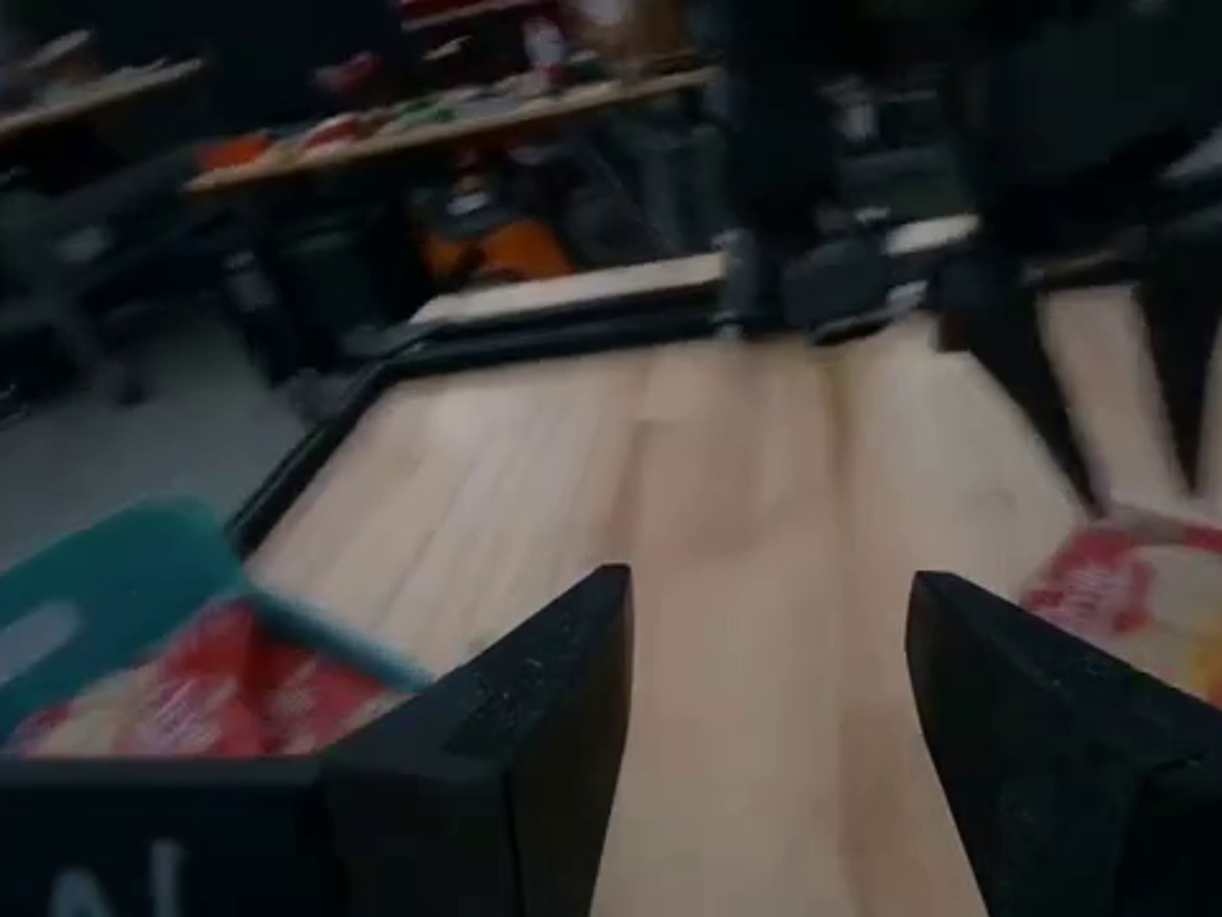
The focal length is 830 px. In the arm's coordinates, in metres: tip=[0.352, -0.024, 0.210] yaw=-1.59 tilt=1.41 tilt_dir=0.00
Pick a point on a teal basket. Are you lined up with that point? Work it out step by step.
Teal basket: pixel (72, 615)
Where the gripper would land if lowered vertically: below the image
Offset right in the image ≈ -0.311 m
Offset up in the image ≈ 0.192 m
Image right, in the arm's axes = (cos(yaw), sin(yaw)) = (cos(-1.59), sin(-1.59)) = (-0.019, -1.000)
Image up, in the arm's axes = (-sin(yaw), cos(yaw)) = (1.000, -0.019)
Move = offset right * image right + offset up * image up = -0.311 * (-0.019, -1.000) + 0.192 * (1.000, -0.019) = (0.198, 0.307) m
New position = tip + move = (0.352, -0.024) + (0.198, 0.307) = (0.550, 0.283) m
Distance to move = sqrt(0.198^2 + 0.307^2) = 0.365 m
Lined up (within 0.02 m)? 0.365 >= 0.02, so no
